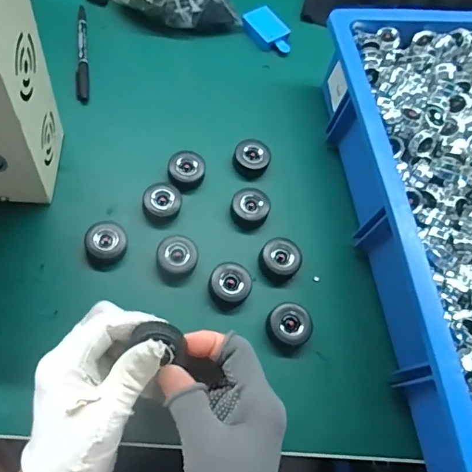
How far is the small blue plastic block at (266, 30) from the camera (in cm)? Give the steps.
Opposite edges: (248, 11), (289, 53)
True size across the view ≈ 7.2 cm
Size in the image = √((289 − 248)² + (53 − 11)²) = 59 px
Focal length ≈ 450 px
Distance from the camera = focal length × true size ÷ size in the image = 450 × 7.2 ÷ 59 = 54.9 cm
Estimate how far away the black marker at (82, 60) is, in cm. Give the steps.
Opposite edges: (82, 6), (82, 103)
True size across the view ≈ 11.3 cm
Size in the image = 103 − 6 = 97 px
Distance from the camera = focal length × true size ÷ size in the image = 450 × 11.3 ÷ 97 = 52.4 cm
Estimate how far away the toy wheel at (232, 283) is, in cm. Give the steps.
Opposite edges: (229, 262), (229, 309)
True size across the view ≈ 4.3 cm
Size in the image = 309 − 262 = 47 px
Distance from the camera = focal length × true size ÷ size in the image = 450 × 4.3 ÷ 47 = 41.2 cm
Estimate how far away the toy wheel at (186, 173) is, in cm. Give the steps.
Opposite edges: (186, 150), (186, 191)
True size across the view ≈ 4.2 cm
Size in the image = 191 − 150 = 41 px
Distance from the camera = focal length × true size ÷ size in the image = 450 × 4.2 ÷ 41 = 46.1 cm
